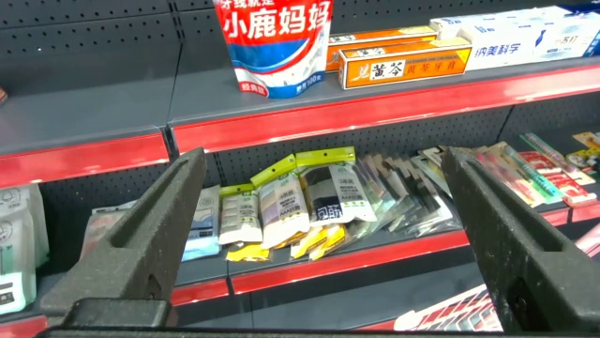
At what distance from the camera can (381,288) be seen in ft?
3.308

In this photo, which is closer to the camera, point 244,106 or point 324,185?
point 244,106

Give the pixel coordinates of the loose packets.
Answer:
(300,202)

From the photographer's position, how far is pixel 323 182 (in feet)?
2.377

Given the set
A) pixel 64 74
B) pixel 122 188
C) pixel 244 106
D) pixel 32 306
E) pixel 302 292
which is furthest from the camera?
pixel 302 292

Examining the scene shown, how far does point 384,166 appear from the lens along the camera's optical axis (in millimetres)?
826

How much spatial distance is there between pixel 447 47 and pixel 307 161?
437mm

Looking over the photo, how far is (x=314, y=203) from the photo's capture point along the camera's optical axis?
695mm

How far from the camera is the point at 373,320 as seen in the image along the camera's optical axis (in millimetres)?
944

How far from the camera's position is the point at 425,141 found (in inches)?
35.36

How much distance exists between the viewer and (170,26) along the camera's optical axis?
580 millimetres

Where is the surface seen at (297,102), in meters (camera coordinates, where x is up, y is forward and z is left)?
(0.089, 0.408, -0.005)

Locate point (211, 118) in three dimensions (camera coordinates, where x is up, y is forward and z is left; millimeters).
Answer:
(66, 396, 105)

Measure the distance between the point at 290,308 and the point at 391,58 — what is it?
83.2 cm

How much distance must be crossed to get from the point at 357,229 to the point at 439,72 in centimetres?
37.2

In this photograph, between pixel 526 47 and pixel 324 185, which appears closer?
pixel 526 47

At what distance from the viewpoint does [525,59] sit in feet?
1.526

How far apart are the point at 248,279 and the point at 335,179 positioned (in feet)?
0.969
